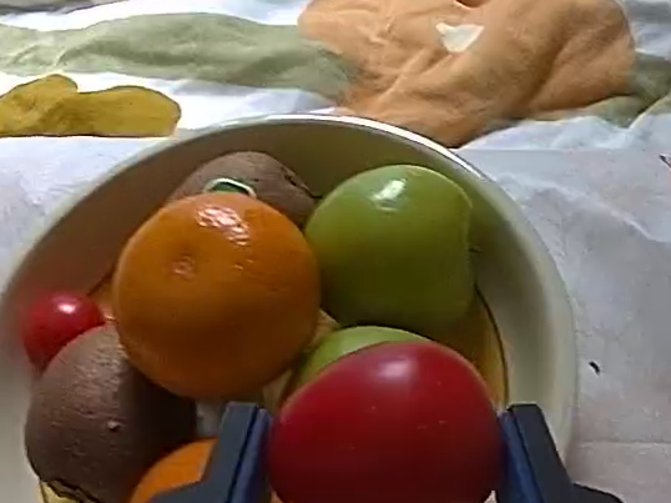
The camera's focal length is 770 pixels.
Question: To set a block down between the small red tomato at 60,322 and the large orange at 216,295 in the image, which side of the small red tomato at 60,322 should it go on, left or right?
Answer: right

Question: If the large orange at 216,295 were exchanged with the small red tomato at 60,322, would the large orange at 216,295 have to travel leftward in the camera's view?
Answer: yes

